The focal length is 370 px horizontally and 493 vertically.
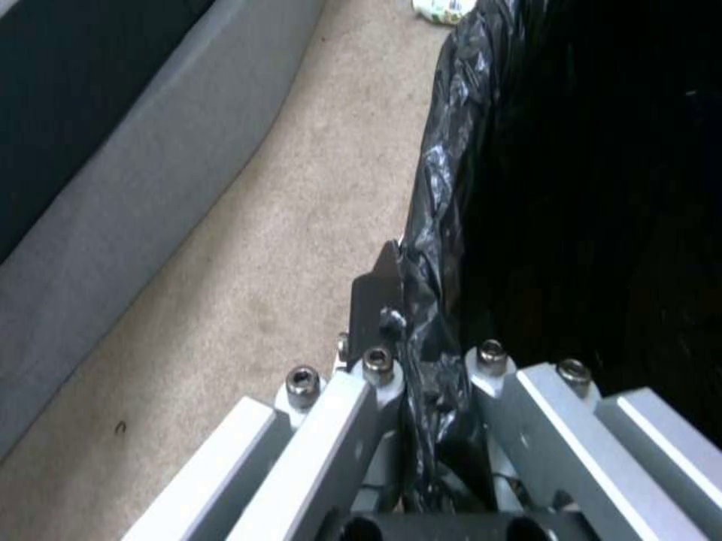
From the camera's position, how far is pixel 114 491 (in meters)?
0.49

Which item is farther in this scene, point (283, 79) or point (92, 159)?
point (283, 79)

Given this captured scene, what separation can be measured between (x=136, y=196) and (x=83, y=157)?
9.0 cm

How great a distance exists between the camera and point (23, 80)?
0.39 meters

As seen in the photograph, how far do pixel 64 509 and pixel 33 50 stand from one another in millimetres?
439

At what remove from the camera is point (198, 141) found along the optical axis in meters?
0.61

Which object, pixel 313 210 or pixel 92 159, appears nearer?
pixel 92 159

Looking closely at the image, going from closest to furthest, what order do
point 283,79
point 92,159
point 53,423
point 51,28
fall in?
point 51,28, point 92,159, point 53,423, point 283,79

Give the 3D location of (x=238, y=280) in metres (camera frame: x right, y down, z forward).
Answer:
(-0.190, 0.003, 0.584)

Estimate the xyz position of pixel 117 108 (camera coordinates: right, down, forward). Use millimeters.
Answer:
(-323, -171, 489)

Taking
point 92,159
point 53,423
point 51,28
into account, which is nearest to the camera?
point 51,28

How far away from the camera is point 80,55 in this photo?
1.416ft

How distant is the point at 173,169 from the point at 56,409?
1.102ft

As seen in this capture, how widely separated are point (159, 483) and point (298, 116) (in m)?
0.53

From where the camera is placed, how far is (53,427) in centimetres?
56.3

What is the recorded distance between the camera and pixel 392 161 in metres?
0.62

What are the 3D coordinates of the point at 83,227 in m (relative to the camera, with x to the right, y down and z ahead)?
(-0.384, -0.054, 0.509)

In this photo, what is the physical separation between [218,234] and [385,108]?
0.35 m

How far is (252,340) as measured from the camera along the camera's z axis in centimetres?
52.8

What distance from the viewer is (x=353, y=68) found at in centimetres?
76.7

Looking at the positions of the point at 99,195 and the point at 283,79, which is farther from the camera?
the point at 283,79

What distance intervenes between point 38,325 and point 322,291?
402 mm

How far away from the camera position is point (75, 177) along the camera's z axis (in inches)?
18.63
